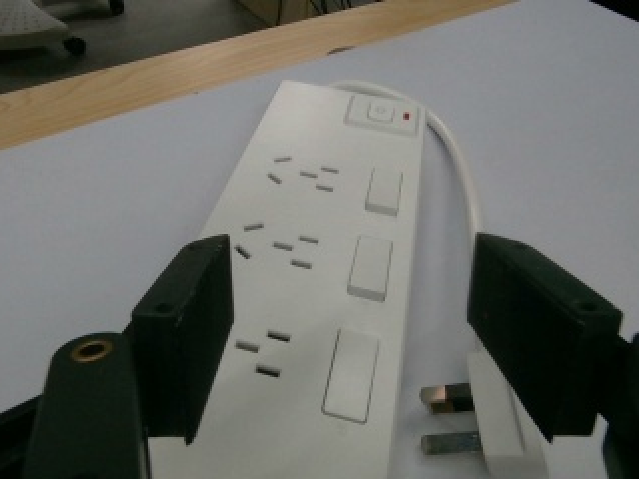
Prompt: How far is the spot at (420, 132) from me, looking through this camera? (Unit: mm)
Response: 226 mm

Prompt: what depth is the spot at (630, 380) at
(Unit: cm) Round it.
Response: 7 cm

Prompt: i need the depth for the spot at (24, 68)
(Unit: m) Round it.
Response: 1.40 m

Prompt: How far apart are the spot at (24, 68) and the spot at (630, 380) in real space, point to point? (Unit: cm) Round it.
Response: 179 cm

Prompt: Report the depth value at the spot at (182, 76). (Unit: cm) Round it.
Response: 32 cm

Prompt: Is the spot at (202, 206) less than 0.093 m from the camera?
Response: no

